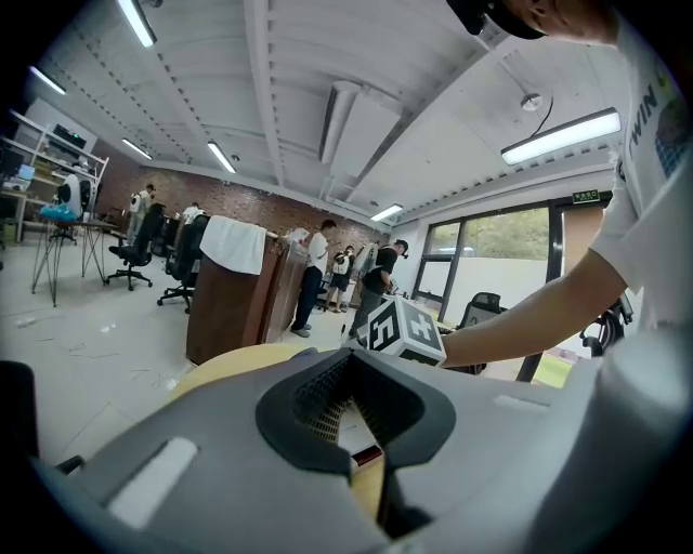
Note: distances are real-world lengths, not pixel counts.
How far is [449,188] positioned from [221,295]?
11.210 feet

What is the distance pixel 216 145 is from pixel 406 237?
4551 millimetres

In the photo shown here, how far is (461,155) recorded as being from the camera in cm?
164.1

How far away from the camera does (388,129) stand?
1.414 metres

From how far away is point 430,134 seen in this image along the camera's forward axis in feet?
5.052

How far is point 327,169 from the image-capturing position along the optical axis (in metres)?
2.978

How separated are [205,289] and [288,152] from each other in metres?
3.092

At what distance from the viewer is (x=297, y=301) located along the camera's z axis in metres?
1.963

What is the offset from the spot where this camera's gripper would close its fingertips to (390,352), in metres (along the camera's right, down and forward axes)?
(0.032, 0.023, 0.032)

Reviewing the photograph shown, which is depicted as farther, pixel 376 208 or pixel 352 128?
pixel 376 208

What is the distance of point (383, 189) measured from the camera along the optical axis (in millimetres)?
3213

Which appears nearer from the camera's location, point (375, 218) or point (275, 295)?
point (275, 295)

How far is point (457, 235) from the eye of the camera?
2.788 m

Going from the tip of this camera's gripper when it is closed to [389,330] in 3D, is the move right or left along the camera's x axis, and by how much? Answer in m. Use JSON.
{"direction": "right", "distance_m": 0.035}

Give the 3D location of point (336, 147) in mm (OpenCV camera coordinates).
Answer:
(-166, -1814, 2039)

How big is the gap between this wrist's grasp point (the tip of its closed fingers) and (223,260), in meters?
0.845

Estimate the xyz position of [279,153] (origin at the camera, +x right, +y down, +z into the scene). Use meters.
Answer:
(-1.324, -2.328, 2.642)

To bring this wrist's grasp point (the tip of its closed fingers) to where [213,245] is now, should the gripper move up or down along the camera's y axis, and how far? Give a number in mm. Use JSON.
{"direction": "up", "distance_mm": 188}

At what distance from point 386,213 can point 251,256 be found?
324.6 cm

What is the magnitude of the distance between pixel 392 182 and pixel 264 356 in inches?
131.18

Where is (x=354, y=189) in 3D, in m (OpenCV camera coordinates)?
(0.147, -1.733, 3.227)

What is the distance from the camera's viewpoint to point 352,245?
14.524 feet

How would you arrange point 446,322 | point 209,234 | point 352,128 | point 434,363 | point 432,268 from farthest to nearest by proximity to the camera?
point 432,268 > point 446,322 > point 352,128 > point 209,234 > point 434,363

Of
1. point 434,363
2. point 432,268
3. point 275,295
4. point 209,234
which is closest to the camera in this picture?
point 434,363

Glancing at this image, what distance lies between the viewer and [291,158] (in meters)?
2.820

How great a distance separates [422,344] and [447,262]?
334.7 cm

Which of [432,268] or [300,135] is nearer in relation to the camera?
[300,135]
